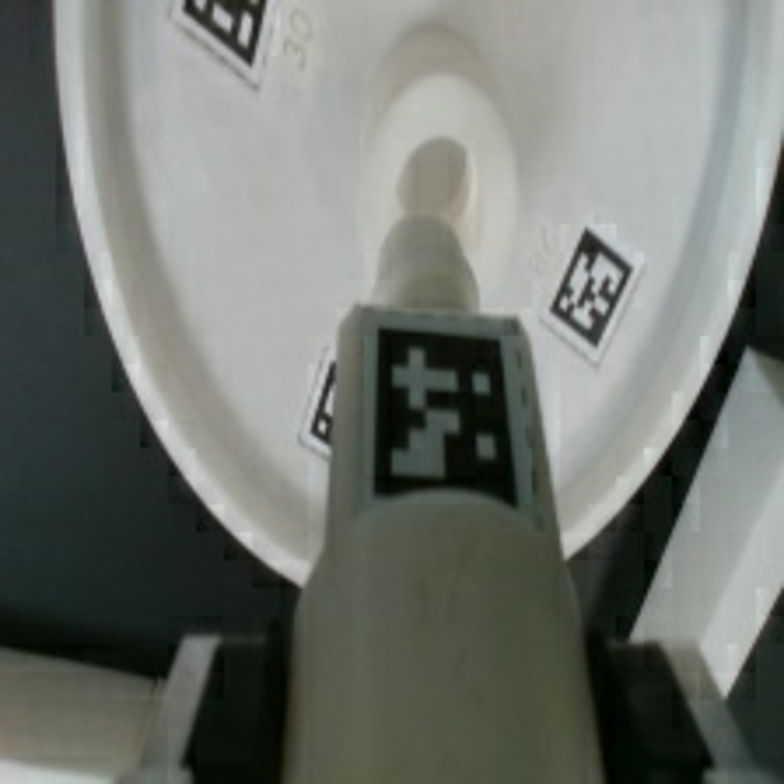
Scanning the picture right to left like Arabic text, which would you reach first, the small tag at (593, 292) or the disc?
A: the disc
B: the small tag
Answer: B
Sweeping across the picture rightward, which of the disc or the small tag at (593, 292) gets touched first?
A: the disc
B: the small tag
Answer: A
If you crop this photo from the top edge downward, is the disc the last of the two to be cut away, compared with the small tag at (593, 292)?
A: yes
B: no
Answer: B
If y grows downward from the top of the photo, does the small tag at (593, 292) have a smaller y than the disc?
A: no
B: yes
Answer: A
